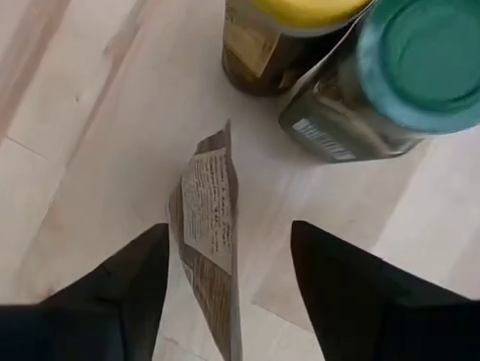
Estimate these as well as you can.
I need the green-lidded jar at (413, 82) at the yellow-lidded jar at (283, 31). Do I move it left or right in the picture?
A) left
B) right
A
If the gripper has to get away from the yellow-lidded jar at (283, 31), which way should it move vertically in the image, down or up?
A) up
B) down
B
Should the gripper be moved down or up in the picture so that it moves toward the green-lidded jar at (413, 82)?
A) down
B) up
B
